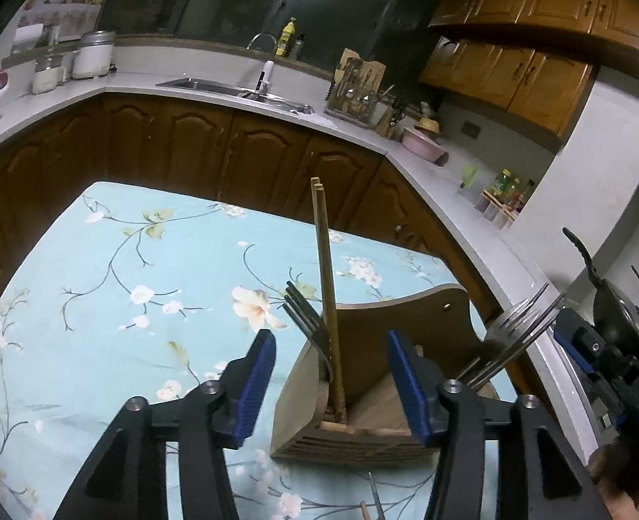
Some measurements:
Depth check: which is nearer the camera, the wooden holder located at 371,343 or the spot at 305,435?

spot at 305,435

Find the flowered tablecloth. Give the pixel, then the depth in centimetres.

120,299, 23.9 centimetres

